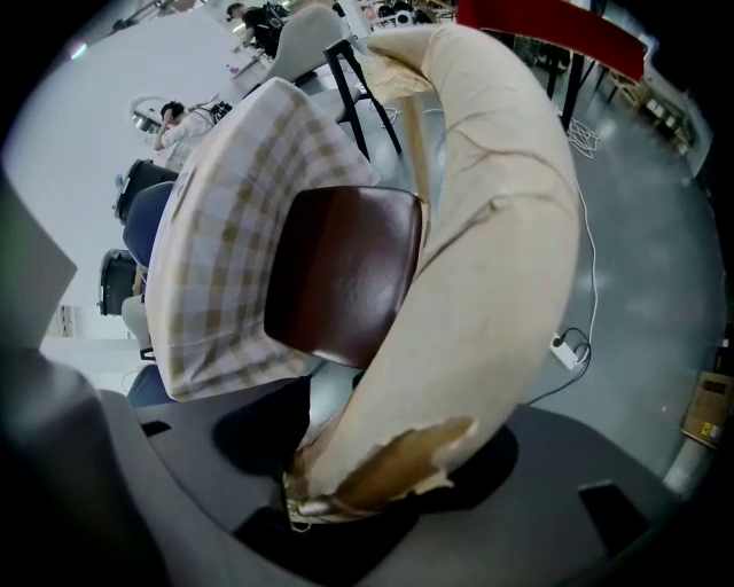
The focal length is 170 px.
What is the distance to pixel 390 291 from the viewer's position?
0.298 m

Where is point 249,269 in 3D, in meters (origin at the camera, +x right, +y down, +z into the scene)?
(-0.200, -0.050, 0.275)

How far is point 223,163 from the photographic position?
0.168 meters

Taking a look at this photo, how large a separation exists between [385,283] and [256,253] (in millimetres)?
238

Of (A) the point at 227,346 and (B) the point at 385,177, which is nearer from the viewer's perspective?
(A) the point at 227,346

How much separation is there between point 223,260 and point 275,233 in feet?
0.397

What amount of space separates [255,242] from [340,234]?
15.5cm

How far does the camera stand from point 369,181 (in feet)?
1.481

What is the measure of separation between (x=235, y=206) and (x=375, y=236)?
0.787 feet

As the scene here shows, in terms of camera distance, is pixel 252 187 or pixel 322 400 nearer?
pixel 252 187

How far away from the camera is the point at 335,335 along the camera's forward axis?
12.30 inches

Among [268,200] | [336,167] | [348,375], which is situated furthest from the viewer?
[348,375]

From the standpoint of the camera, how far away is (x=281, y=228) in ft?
1.062

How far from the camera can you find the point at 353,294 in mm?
310

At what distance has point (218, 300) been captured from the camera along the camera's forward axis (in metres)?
0.234

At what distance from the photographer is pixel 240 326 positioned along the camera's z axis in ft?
0.932

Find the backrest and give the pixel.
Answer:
(483, 228)

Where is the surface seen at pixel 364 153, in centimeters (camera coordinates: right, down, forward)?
(0.8, -54.0, 53.5)
